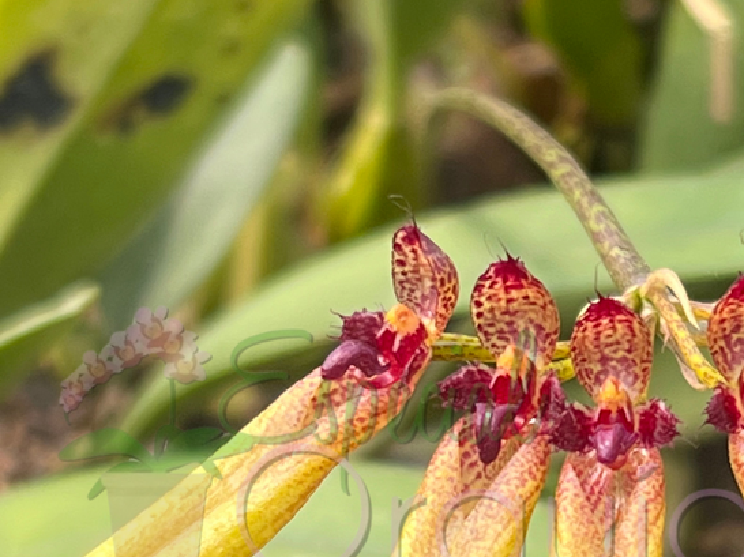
For the broad green leaf at 564,255 and the maroon flower part at 517,360, whose distance to the camera is larger?

broad green leaf

How far is the green flower stem at 560,179 from where the picture was taken (centimeters)? Leave out the unit.

8.5

The broad green leaf at 564,255 is how far from the green flower stem at 560,179 (centimeters)? Leave out the unit.

2.7

